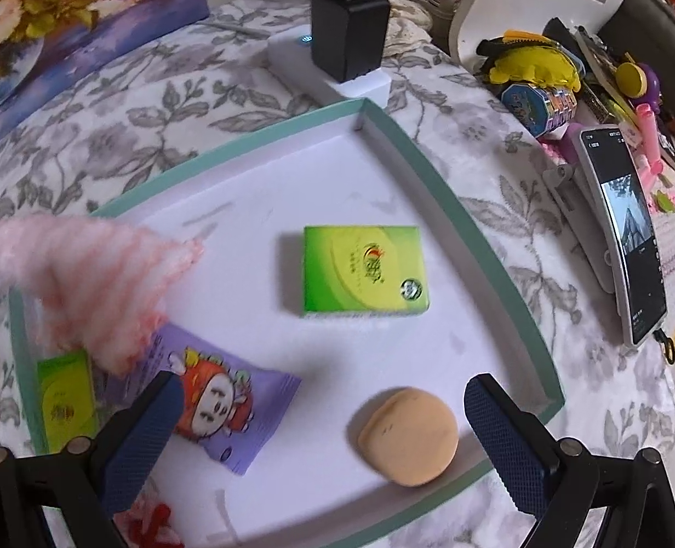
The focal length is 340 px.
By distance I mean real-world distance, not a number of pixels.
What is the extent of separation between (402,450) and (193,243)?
0.17 meters

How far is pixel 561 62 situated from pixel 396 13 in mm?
168

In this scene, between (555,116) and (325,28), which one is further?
(555,116)

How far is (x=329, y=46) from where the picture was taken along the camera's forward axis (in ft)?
0.64

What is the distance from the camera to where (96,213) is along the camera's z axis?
17.4 cm

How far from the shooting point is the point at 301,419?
0.17 m

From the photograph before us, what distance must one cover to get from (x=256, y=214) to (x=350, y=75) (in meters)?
0.12

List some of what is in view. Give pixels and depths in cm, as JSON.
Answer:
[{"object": "tray", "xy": [469, 229], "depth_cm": 18.4}, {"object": "purple packet", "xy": [212, 410], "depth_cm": 14.6}, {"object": "beige puff", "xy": [406, 443], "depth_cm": 14.9}]

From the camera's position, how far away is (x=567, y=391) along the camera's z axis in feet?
0.58

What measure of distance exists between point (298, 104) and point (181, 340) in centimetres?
19.9

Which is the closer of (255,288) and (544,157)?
(255,288)

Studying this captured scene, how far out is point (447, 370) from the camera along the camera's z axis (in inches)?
7.01

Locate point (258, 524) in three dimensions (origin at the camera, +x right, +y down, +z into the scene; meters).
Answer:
(-0.042, 0.138, 0.144)

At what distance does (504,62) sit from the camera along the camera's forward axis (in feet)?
0.81

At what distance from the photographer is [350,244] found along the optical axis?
174 millimetres

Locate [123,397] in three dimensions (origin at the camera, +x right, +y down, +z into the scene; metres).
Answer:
(-0.120, 0.070, 0.152)

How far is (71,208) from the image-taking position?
0.21m
